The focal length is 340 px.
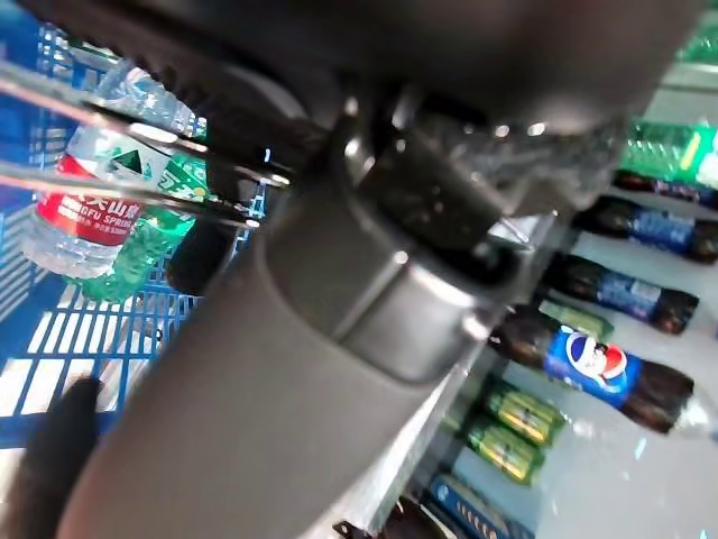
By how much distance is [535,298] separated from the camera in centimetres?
50.4

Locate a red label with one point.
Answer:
[91, 202]
